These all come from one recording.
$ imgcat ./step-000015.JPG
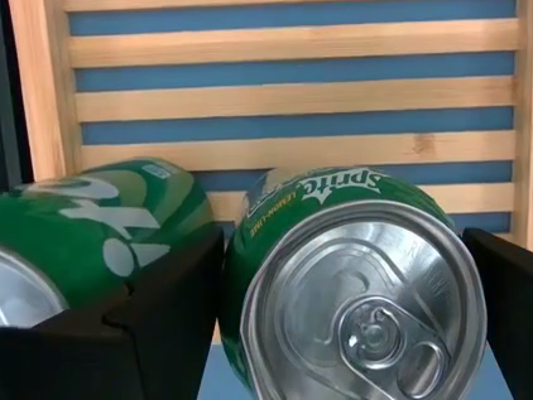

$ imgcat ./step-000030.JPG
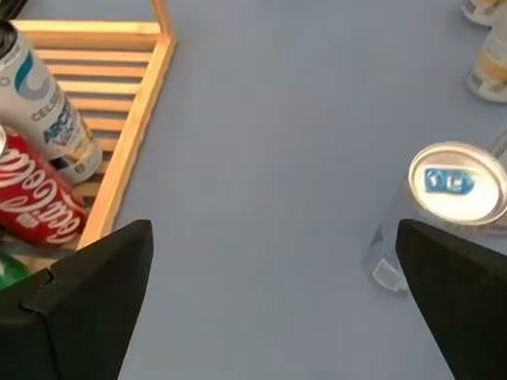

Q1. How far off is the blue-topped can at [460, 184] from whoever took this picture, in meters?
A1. 0.202 m

